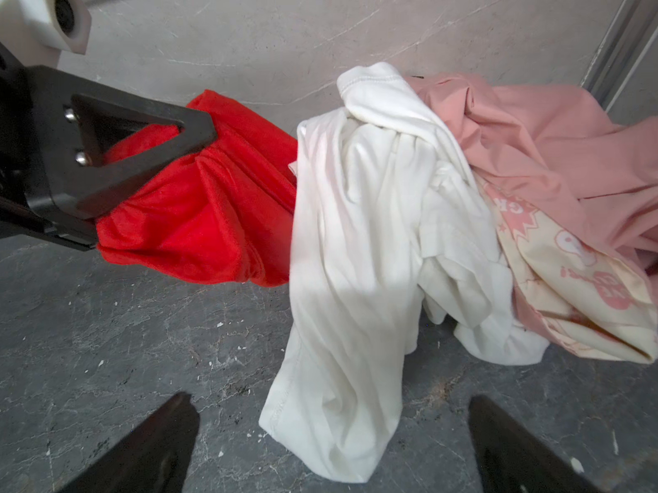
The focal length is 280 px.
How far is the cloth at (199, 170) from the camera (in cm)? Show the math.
Real size ≈ 11.4 cm
Endpoints: (189, 282), (207, 90)
Size in pixels = √((207 - 189)² + (282 - 90)²) = 193 px
Distance from the camera = focal length · real size / size in pixels = 280 · 11.4 / 193 = 16.5 cm
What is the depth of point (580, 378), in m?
0.222
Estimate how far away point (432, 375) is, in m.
0.242
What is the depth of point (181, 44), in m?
0.355
